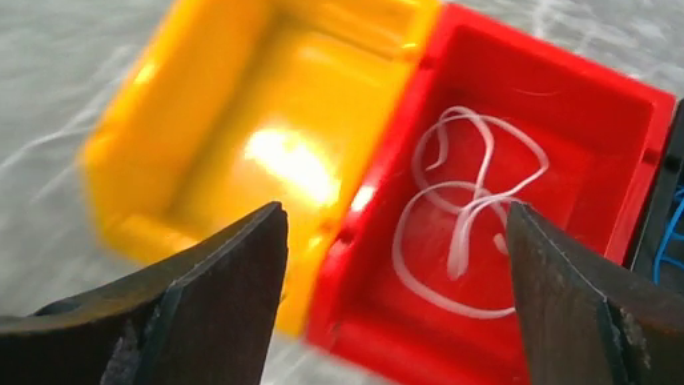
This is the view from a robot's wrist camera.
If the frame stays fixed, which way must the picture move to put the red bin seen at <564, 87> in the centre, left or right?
left
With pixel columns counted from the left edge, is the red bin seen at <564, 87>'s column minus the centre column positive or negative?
positive
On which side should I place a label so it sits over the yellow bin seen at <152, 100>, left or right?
left
